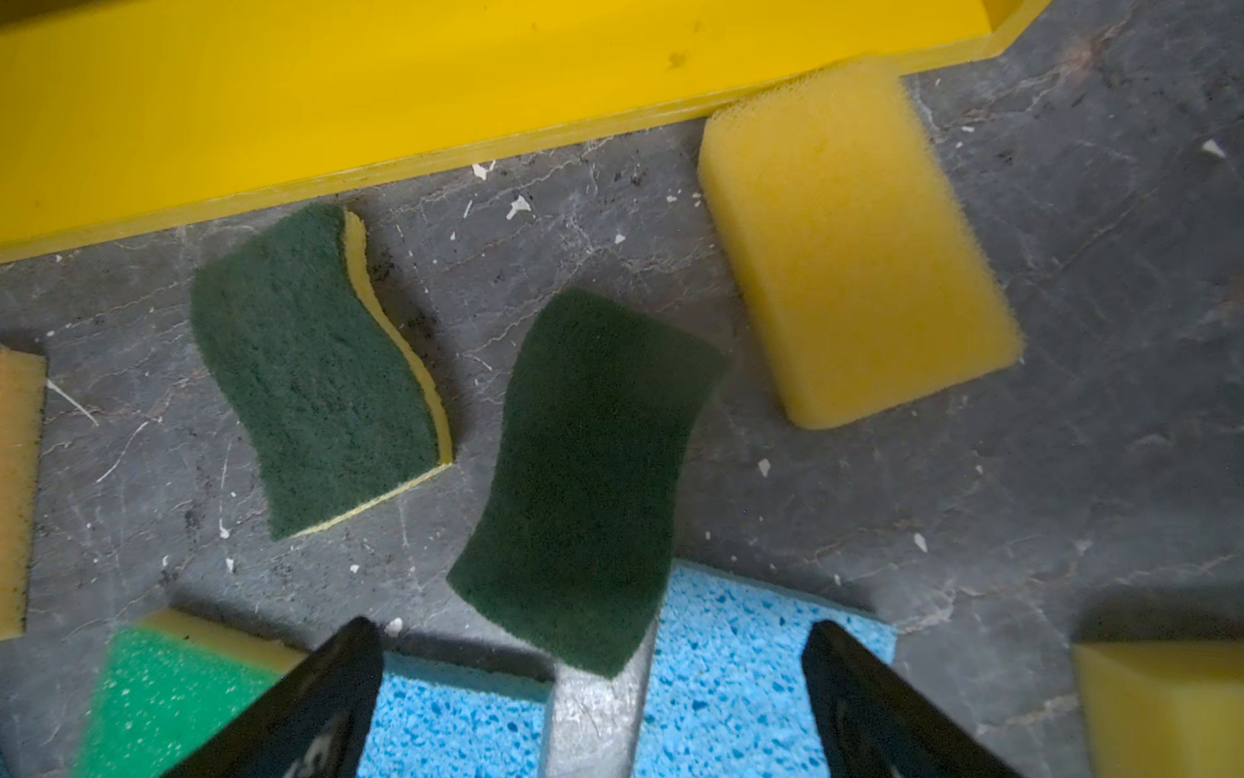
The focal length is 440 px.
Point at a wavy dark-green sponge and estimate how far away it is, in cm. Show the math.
Location: (586, 472)
Edges: (499, 453), (675, 509)
Span in pixels = √((675 − 499)² + (509 − 453)²) = 185 px
Real span ≈ 6.5 cm
Depth = focal length × real span / span in pixels = 440 × 6.5 / 185 = 15.5 cm
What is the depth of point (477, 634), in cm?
16.9
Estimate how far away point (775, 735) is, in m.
0.14
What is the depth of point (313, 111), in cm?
18.8
